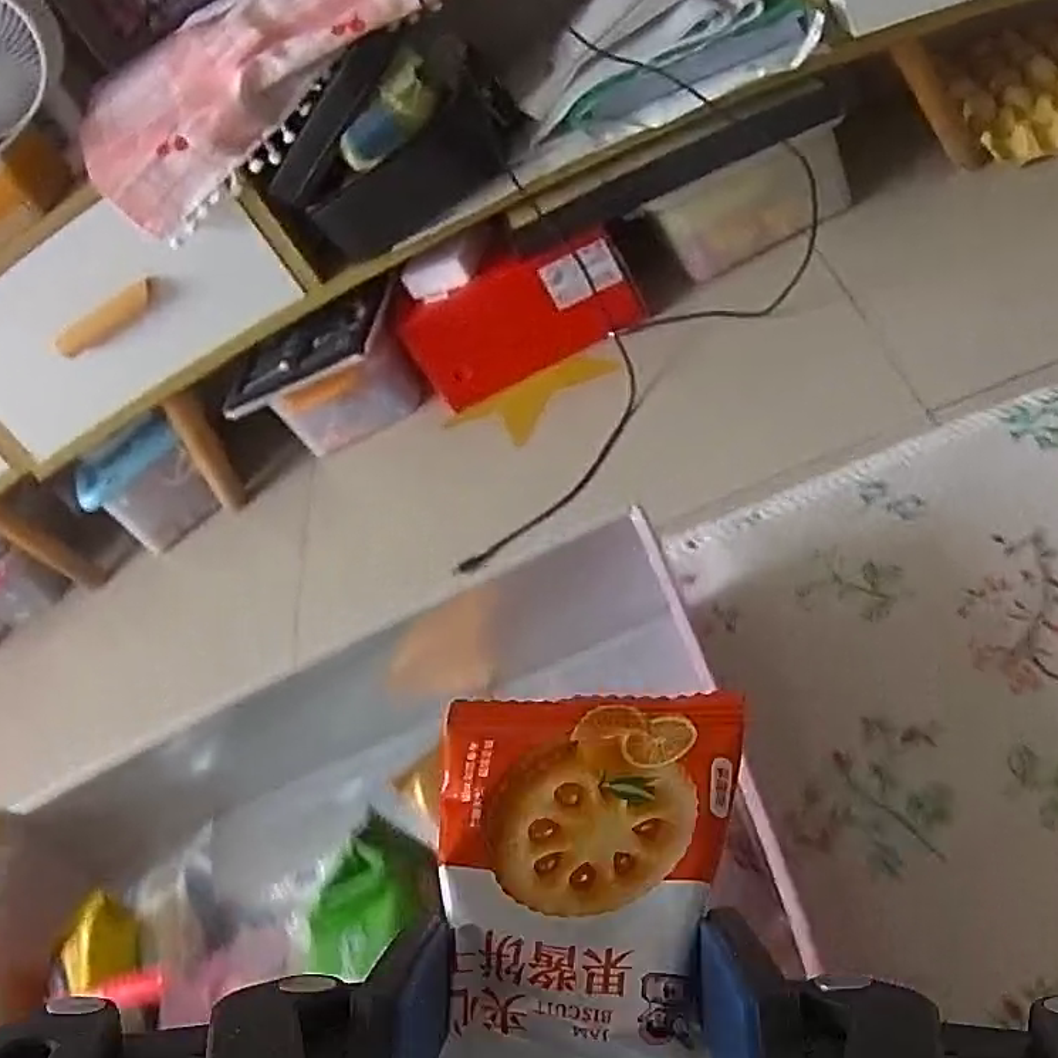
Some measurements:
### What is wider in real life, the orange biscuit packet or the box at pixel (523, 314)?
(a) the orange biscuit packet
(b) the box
b

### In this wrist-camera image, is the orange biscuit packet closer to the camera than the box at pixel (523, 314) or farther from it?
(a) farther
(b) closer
b

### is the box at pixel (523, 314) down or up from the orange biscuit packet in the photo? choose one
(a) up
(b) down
a

